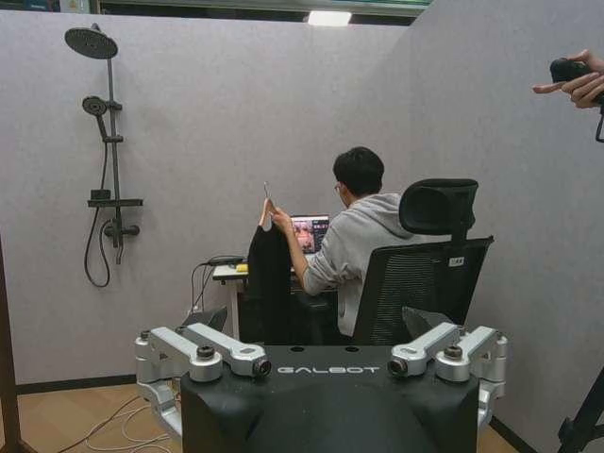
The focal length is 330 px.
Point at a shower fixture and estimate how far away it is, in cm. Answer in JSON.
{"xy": [115, 170], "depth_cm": 186.6}
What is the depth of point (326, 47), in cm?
208.9
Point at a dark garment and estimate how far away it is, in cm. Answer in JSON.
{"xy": [269, 284], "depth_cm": 128.1}
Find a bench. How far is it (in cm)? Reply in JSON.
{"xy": [227, 274], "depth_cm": 162.7}
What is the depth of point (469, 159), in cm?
164.0
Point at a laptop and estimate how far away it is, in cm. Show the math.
Position in the image: (309, 233)
Opposite edges: (310, 216), (310, 253)
Span in pixels = 253 - 216 = 37 px
Actual span ~ 21.9 cm
Depth = focal length * actual span / span in pixels = 330 * 21.9 / 37 = 195.3 cm
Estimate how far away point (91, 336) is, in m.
1.943
